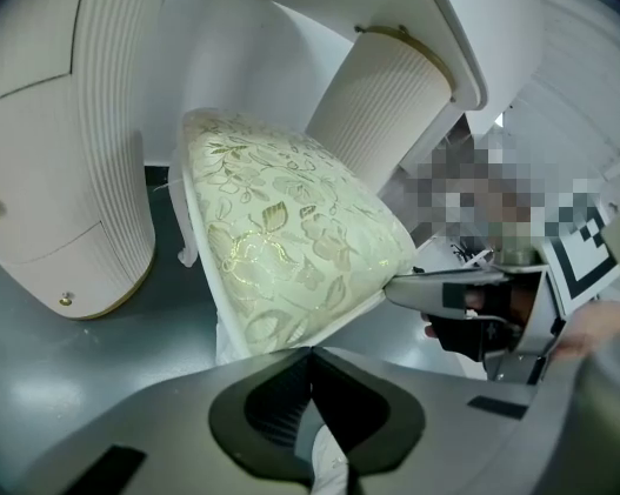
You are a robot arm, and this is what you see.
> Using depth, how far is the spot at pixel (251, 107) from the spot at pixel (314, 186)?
637 mm
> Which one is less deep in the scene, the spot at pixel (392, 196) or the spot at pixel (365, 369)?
The spot at pixel (365, 369)
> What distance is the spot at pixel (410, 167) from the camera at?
1078 mm
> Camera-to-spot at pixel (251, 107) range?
546 mm
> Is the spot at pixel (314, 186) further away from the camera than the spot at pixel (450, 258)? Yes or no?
No
